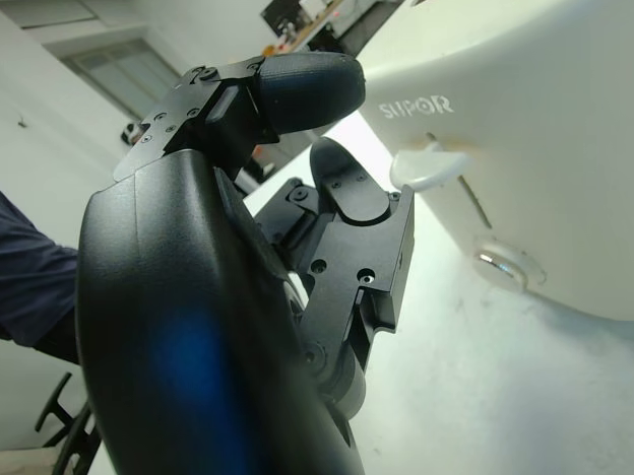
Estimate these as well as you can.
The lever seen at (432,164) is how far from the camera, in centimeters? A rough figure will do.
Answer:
That's 12 cm.
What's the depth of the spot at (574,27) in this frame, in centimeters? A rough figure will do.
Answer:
Depth: 7 cm.
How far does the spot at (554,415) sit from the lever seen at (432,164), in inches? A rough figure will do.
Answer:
Around 5 in, point to point.
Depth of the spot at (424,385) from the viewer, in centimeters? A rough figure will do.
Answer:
20 cm or so.
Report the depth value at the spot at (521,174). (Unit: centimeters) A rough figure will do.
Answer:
Somewhere near 11 cm.
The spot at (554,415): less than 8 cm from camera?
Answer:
No.
